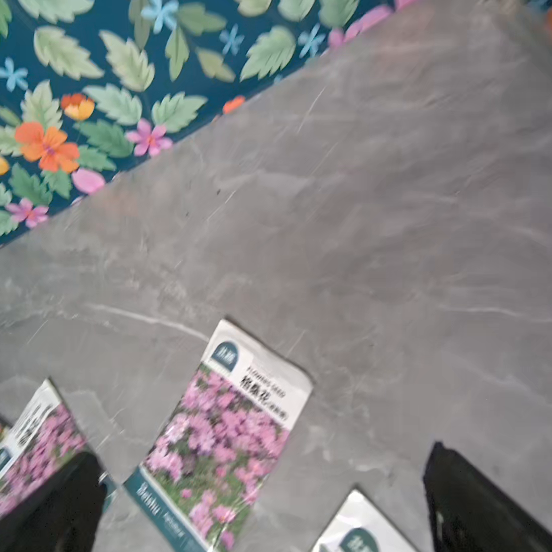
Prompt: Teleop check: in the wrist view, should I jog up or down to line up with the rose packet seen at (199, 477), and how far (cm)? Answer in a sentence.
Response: In the end effector frame, the vertical misalignment between the approach axis and the rose packet seen at (199, 477) is 19.3 centimeters down.

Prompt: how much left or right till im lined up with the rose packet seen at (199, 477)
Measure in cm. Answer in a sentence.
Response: With respect to the gripper tips, the lateral displacement of the rose packet seen at (199, 477) is 5.1 centimeters left.

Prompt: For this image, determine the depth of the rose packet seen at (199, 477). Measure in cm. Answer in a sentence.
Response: The distance between the lens and the rose packet seen at (199, 477) is 29.9 centimeters.

